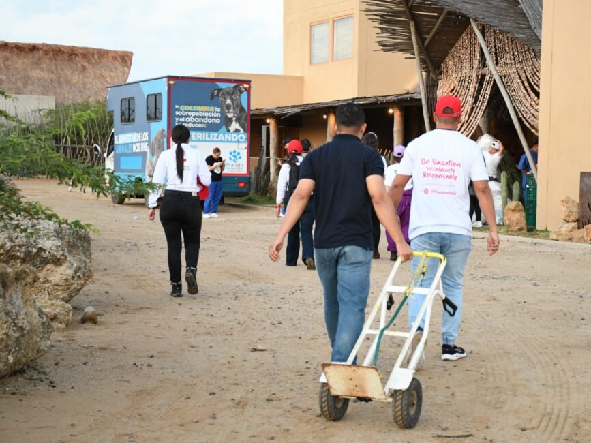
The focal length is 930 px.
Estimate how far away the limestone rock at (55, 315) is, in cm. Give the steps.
Opposite edges: (39, 307), (72, 307)
Actual size: about 25.3 cm
Apparent size = 72 - 39 = 33 px
Distance = focal length * actual size / apparent size = 930 * 25.3 / 33 = 713.0 cm
